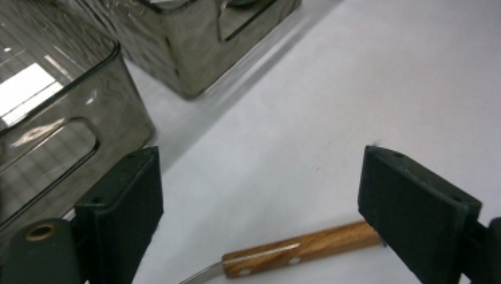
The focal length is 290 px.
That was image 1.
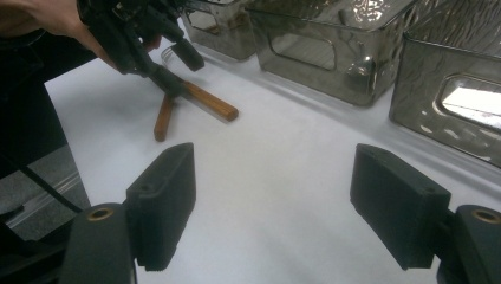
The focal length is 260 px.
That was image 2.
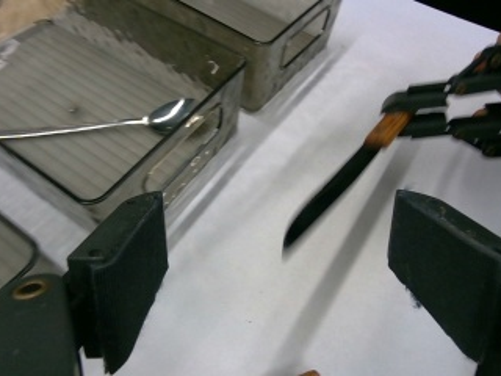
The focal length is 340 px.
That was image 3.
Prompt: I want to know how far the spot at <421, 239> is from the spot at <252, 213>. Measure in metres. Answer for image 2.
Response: 0.13

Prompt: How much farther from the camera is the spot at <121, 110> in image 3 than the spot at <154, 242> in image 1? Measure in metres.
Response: 0.14

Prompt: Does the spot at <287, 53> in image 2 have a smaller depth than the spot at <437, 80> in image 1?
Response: no

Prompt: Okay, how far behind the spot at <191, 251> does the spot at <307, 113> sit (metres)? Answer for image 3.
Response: 0.08

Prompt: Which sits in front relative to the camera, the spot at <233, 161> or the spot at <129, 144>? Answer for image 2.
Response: spot at <233, 161>

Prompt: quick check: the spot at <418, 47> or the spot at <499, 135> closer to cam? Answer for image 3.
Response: spot at <499, 135>

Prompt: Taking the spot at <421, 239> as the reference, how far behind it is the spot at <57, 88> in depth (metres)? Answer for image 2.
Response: 0.35

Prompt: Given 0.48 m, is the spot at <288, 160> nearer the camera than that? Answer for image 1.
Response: yes

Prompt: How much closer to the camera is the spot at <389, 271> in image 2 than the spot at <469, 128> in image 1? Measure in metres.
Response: 0.06

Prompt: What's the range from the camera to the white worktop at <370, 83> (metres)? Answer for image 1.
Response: 0.22

